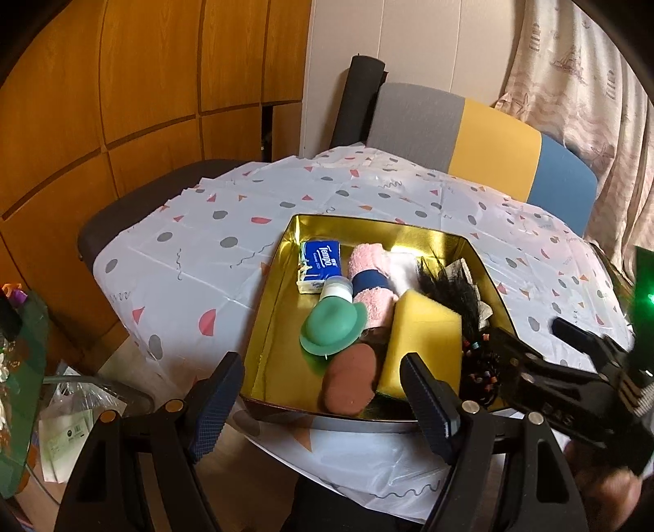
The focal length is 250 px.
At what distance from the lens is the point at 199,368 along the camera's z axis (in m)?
0.232

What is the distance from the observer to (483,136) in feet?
2.406

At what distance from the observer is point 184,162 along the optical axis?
2.411ft

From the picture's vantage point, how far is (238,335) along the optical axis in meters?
0.259

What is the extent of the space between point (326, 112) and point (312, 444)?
5.044 ft

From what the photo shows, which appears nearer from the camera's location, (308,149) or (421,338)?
(421,338)

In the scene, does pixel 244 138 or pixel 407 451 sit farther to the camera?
pixel 244 138

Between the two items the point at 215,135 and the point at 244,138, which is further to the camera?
the point at 244,138

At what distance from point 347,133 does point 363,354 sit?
1162mm

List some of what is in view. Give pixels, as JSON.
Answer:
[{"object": "navy band", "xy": [368, 282]}]

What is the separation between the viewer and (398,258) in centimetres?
33.2

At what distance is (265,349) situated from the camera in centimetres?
25.0

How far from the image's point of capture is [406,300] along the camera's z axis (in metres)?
0.224

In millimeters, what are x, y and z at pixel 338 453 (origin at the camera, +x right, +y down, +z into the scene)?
(15, 147, 185)

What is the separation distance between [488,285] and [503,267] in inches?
7.19

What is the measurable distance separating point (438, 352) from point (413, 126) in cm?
103.2

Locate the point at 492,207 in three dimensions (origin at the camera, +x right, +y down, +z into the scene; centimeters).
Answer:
(55.2, -25.3, 64.5)

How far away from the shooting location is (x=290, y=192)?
51.8 centimetres
